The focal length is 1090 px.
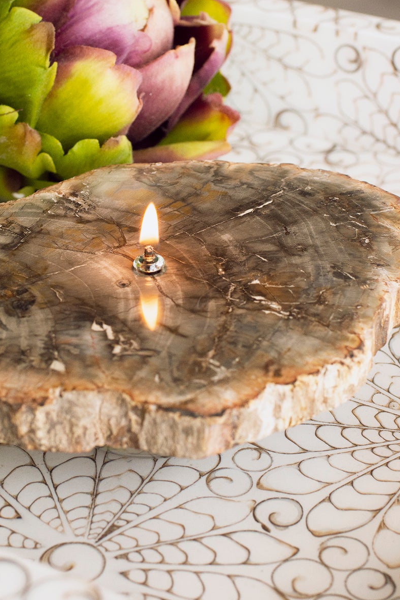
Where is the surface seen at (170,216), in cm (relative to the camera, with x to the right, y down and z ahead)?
(-1, -3, 44)

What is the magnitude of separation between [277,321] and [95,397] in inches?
2.8

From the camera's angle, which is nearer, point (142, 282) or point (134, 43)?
point (142, 282)

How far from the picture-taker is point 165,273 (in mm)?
404

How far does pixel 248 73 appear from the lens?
64 centimetres

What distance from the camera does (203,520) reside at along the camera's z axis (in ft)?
1.30

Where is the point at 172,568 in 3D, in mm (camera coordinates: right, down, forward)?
(-9, 90, 377)

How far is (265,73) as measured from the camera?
639 millimetres

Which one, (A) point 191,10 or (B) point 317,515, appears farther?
(A) point 191,10

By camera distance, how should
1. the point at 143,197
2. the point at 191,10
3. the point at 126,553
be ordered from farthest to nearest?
the point at 191,10
the point at 143,197
the point at 126,553

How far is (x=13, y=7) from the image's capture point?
0.47m

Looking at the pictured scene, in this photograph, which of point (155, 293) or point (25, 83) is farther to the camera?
point (25, 83)

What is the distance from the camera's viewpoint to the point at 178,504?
401mm

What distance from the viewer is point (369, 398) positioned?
460 mm

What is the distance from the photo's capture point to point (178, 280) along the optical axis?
15.8 inches

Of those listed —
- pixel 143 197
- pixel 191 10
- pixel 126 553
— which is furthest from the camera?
pixel 191 10

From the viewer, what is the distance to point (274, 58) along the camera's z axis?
0.63m

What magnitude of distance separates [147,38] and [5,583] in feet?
0.88

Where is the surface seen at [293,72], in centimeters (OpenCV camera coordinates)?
(5, -13, 63)

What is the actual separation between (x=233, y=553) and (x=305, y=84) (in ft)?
1.10

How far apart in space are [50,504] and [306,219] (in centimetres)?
15

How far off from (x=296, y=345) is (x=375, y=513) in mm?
75

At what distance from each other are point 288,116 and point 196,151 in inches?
5.9
